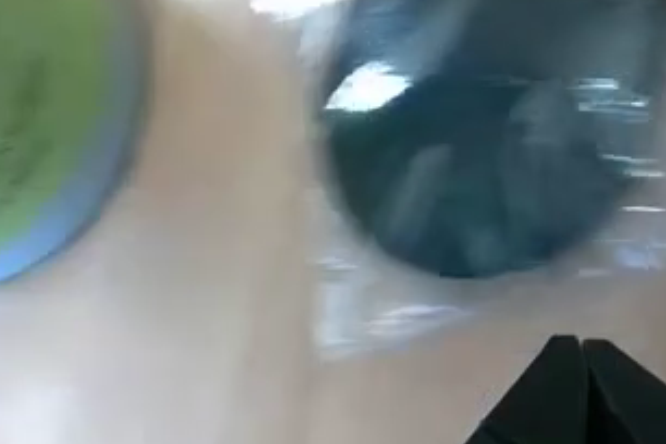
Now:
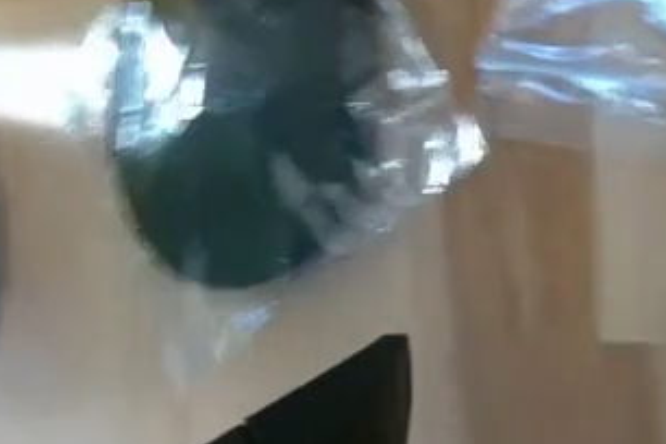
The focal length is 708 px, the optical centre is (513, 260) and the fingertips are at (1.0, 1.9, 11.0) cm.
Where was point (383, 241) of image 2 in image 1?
[620, 277]
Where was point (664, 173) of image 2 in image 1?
out of view
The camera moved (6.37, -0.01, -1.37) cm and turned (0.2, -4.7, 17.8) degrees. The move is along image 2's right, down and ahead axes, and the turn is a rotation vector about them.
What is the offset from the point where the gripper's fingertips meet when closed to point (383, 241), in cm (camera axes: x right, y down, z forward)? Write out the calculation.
In image 1: (620, 277)
Lens distortion: small
With the camera's turn undone = (620, 277) rotated by (-0.2, 4.7, -17.8) degrees = (680, 237)
Parallax in x = 680 - 383 = 297 px
Pixels from centre = 680 - 513 = 167 px
Depth = (focal length * move right - pixels from centre * move ahead) / parallax = (708 * 6.37 - 167 * (-1.37)) / 297 = (4509.96 - (-228.79)) / 297 = 4738.75 / 297 = 16.0 cm
Right of the camera = (x - centre x) * depth / focal length = (383 - 513) * 16.0 / 708 = -2.9 cm
Down from the camera = (y - centre y) * depth / focal length = (241 - 260) * 16.0 / 708 = -0.4 cm
Offset = (right, down, depth) - fingertips = (-2.9, -0.4, 16.0) - (1.0, 1.9, 11.0) = (-3.9, -2.3, 5.0) cm
Between the fingers? no
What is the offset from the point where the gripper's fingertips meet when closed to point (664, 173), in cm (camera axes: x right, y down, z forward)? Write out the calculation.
In image 1: out of view, so can't triangulate
Depth by eye ~ 14.0 cm
Right of the camera = (x - centre x) * depth / focal length = (664 - 513) * 14.0 / 708 = 3.0 cm
Down from the camera = (y - centre y) * depth / focal length = (173 - 260) * 14.0 / 708 = -1.7 cm
Offset = (right, down, depth) - fingertips = (3.0, -1.7, 14.0) - (1.0, 1.9, 11.0) = (2.0, -3.6, 3.0) cm
Between the fingers? no
